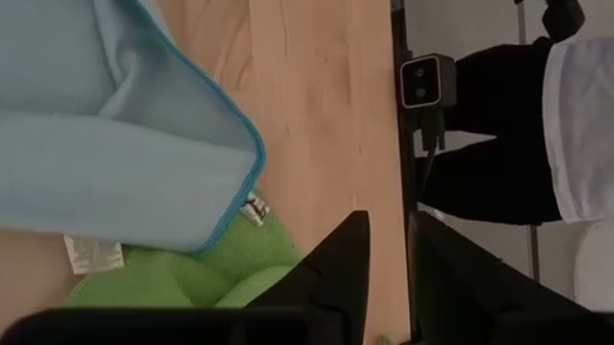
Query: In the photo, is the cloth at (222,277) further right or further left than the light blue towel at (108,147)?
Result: right
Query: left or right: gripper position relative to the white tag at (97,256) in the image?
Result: right
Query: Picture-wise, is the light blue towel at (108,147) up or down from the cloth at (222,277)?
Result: up
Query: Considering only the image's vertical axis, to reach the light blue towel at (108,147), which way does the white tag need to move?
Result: up
